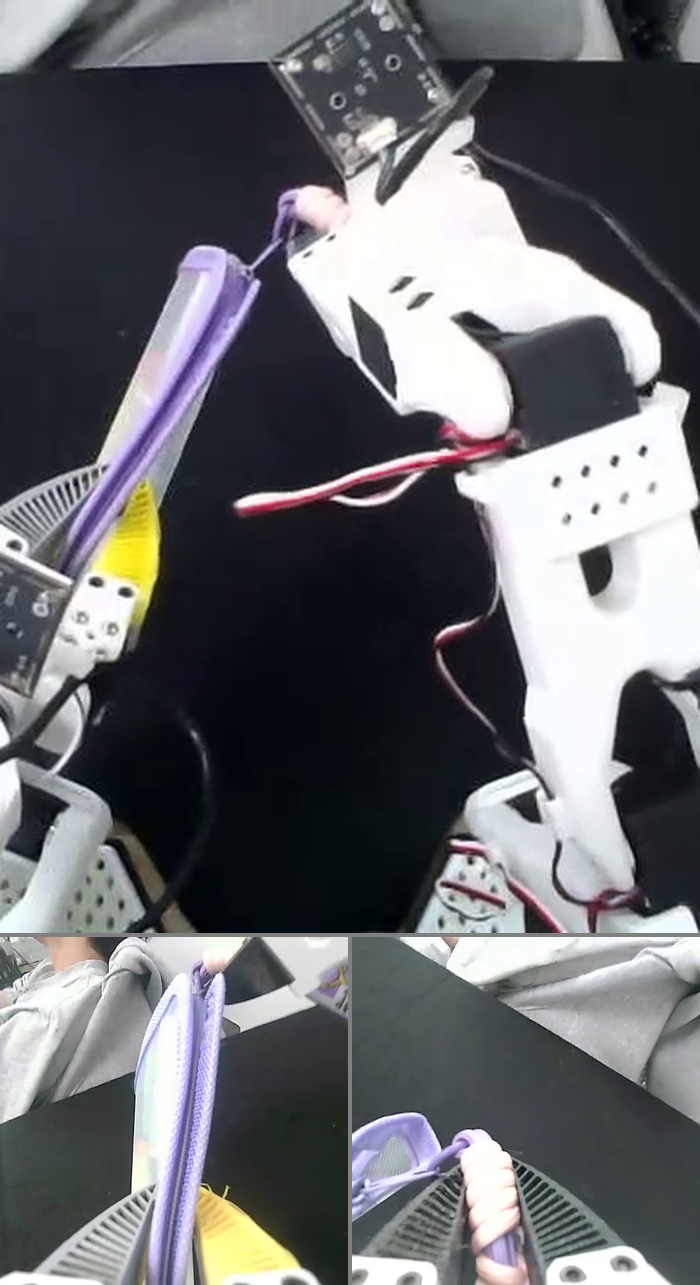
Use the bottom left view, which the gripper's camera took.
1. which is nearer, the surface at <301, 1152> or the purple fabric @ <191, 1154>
purple fabric @ <191, 1154>
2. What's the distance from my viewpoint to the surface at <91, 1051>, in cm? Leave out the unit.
52.9
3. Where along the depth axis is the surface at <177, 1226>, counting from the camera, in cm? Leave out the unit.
10.9
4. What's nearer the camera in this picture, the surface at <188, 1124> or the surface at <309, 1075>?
surface at <188, 1124>
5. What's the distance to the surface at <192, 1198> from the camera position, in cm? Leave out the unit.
10.8
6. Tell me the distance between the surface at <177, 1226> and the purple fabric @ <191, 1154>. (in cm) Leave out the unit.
2.4
